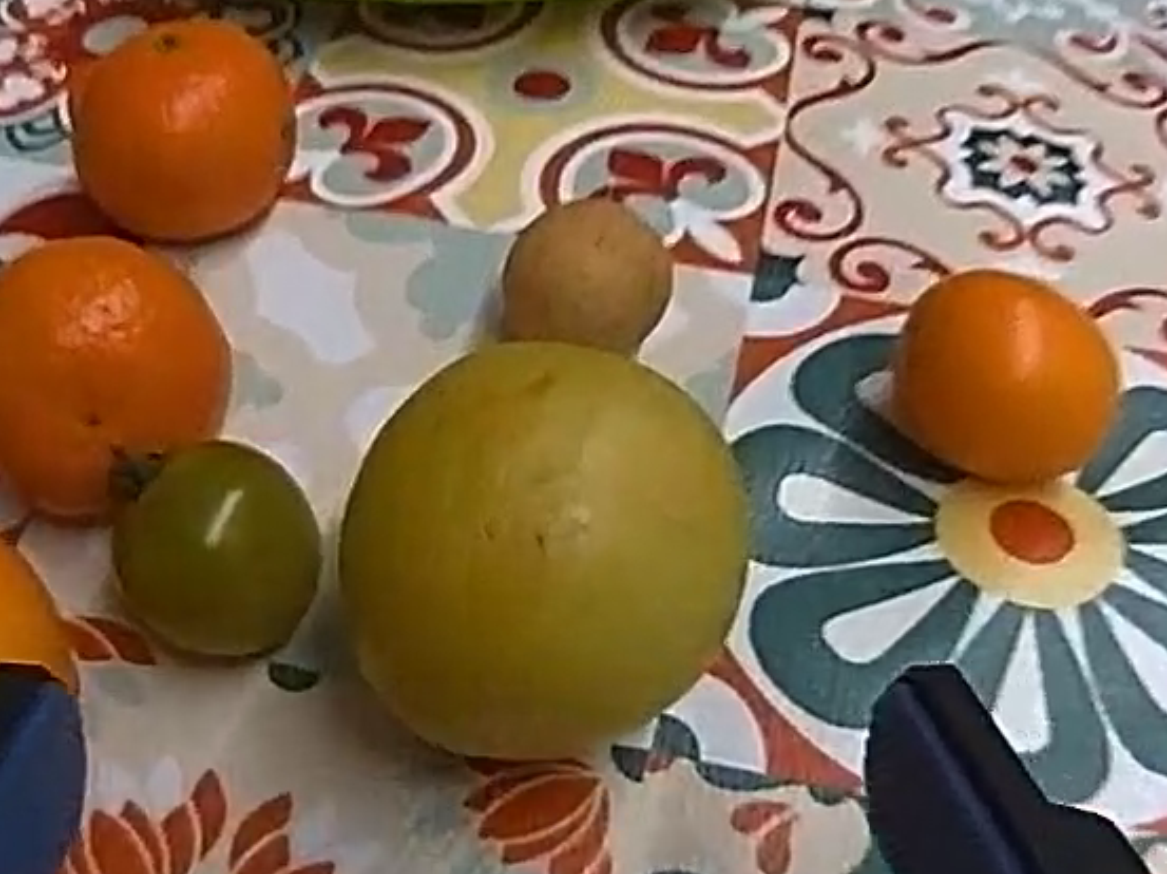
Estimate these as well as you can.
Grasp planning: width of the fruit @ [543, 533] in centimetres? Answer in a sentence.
The true width of the fruit @ [543, 533] is 4.6cm.
